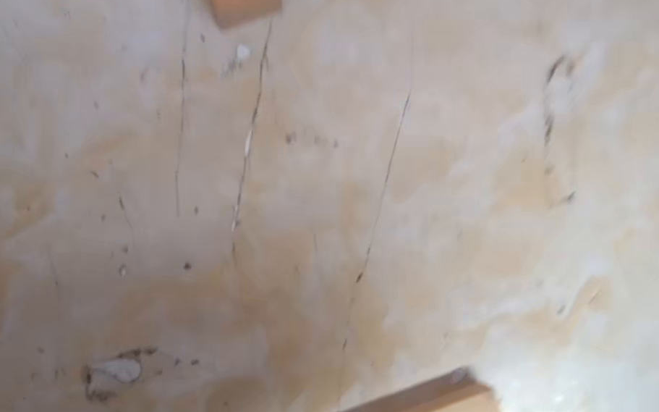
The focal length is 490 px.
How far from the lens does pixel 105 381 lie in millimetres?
171

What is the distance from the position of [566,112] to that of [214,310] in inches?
6.25

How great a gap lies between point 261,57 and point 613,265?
160mm

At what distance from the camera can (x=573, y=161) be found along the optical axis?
0.655 feet

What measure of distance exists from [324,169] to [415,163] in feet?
0.118

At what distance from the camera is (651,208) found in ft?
0.655

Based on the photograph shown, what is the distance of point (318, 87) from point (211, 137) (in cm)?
4.5

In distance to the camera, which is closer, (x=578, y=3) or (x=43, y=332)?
(x=43, y=332)

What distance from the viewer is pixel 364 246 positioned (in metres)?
0.187

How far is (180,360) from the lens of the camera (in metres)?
0.174

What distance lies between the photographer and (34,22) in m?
0.188

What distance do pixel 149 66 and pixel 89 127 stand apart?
30mm

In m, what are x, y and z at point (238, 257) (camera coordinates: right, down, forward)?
(-0.034, 0.019, 0.182)

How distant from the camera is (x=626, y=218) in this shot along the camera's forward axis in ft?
0.650

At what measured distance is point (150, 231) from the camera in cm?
18.0

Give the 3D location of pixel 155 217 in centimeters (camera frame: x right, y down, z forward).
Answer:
(-6.3, 0.5, 18.1)

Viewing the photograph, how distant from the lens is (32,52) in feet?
0.612

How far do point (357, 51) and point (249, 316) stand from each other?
0.105 meters

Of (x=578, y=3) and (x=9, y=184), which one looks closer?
(x=9, y=184)

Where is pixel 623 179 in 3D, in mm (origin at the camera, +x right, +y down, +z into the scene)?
(122, -9, 201)
